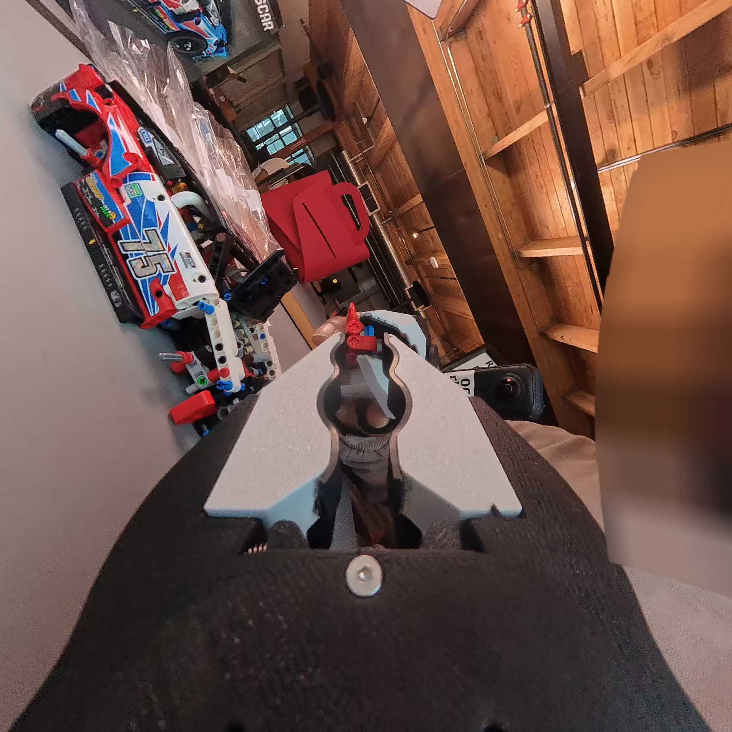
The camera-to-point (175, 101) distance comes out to 40 cm.
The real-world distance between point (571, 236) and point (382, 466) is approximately 408 cm.
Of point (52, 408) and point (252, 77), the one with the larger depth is point (252, 77).
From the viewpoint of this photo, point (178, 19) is 43 cm away.
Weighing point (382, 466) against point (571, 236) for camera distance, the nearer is point (382, 466).
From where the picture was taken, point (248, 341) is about 24 cm away.
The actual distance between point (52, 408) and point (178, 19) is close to 61 cm.
